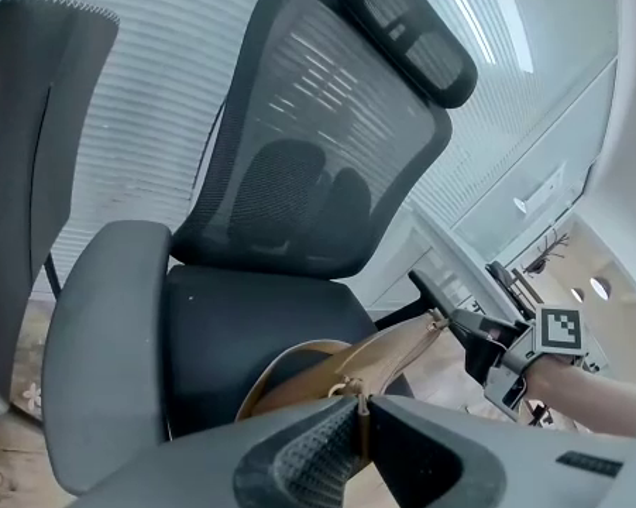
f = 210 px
please estimate depth for the point at <387, 261>
(in centimetres)
90.2
Is the distance from the camera to the point at <333, 278> smaller than the distance from the camera to the point at <344, 328>? (yes/no)
No
I'd like the distance from the camera to the point at <490, 302>. (in centimetres)
48.3
From the camera, how far is the point at <264, 335> in centimetres?
38.0
Straight-line distance, the point at <333, 278> to the point at <289, 102> in centimetres?
46.1
Is the point at <208, 332> in excess of 26 centimeters from the lens? (yes/no)
Yes
